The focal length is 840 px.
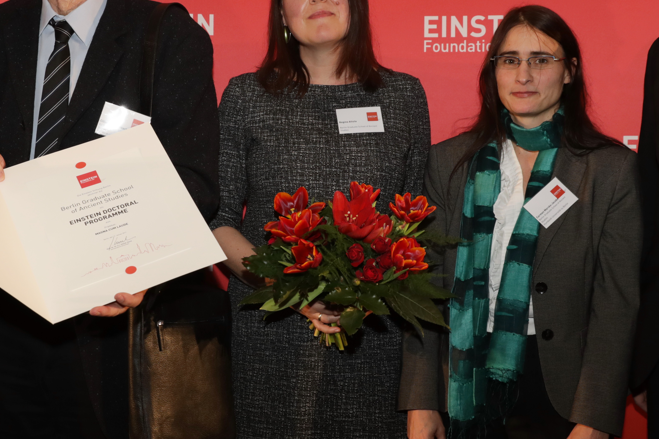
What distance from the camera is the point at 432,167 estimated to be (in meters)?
2.60

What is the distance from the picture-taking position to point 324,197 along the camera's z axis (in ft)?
8.19

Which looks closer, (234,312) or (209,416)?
(209,416)

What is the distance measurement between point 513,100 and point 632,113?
1.09 meters

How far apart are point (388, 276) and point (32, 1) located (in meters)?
1.30

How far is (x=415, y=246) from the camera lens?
2.14 metres

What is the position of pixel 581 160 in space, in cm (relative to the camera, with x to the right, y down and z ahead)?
(71, -17, 245)

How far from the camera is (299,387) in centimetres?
250

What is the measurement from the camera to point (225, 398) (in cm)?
225

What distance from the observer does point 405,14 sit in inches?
130

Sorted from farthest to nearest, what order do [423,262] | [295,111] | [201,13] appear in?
[201,13]
[295,111]
[423,262]

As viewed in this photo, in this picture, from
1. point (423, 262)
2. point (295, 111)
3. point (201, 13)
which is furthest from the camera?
point (201, 13)

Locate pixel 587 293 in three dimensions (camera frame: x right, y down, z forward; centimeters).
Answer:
(71, 20, 242)

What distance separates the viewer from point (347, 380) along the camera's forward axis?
2522mm

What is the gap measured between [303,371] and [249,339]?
0.19 m

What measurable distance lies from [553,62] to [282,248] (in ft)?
3.21

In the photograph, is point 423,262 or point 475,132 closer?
point 423,262

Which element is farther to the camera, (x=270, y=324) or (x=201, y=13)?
(x=201, y=13)

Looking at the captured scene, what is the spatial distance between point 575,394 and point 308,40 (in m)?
1.27

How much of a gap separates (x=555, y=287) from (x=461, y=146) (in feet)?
1.64

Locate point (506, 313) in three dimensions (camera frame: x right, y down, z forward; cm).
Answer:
(49, 26, 240)

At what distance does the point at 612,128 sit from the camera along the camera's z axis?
3352 millimetres

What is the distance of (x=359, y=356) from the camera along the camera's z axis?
2.53 metres
